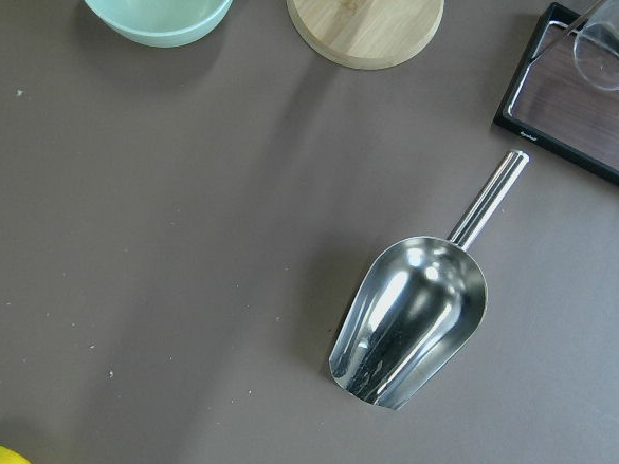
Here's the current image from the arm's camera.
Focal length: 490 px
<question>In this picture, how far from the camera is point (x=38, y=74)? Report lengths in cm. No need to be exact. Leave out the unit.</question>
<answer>43</answer>
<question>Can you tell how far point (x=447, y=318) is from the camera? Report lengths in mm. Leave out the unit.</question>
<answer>403</answer>
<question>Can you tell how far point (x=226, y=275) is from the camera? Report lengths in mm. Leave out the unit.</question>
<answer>416</answer>
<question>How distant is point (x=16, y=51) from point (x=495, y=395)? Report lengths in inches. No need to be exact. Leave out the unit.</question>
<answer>20</answer>
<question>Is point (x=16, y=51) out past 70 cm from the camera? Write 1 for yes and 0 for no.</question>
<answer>0</answer>
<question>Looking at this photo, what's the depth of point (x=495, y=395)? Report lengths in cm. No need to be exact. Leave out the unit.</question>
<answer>42</answer>
